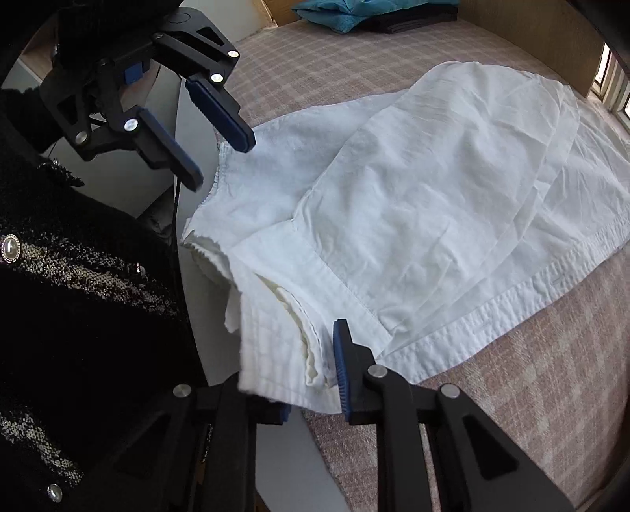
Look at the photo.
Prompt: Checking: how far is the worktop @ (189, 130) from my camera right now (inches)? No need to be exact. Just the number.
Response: 12

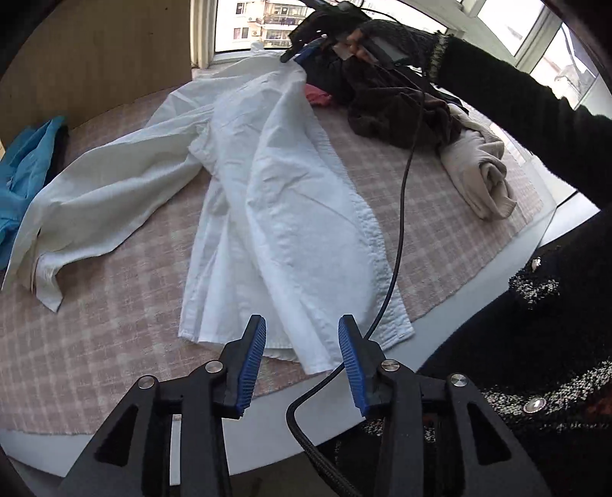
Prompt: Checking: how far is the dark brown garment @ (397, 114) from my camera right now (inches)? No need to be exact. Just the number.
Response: 13

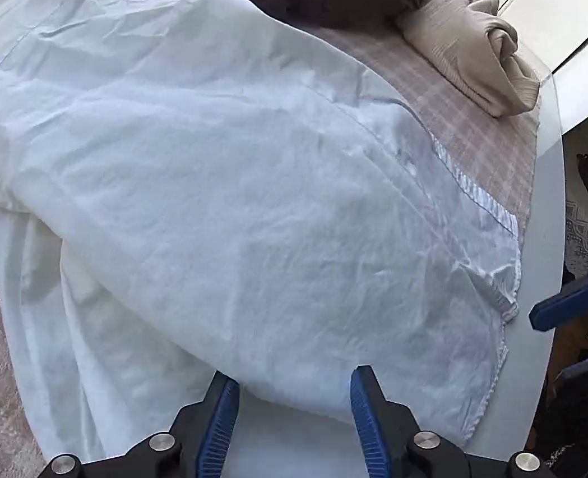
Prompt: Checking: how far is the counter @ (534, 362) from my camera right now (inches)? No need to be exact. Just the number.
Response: 8

